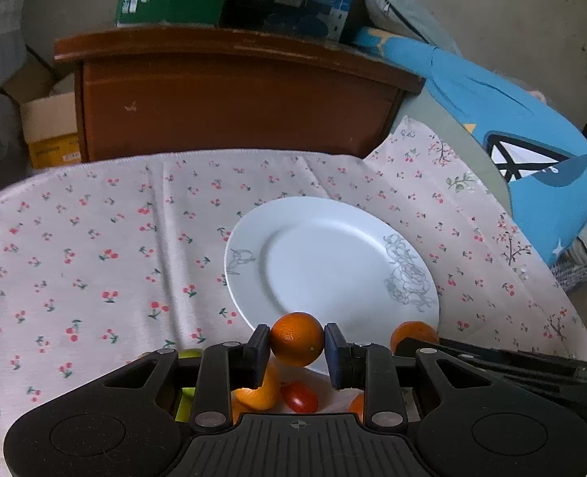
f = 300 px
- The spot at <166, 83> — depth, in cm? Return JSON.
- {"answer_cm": 28.9}
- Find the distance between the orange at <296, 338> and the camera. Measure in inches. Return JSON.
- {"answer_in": 5.3}
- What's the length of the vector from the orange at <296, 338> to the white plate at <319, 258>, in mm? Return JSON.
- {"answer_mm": 152}
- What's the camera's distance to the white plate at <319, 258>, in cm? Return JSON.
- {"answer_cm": 28.2}
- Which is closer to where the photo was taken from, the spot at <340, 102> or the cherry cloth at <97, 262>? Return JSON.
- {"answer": "cherry cloth at <97, 262>"}
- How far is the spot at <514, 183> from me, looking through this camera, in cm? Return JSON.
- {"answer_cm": 27.6}
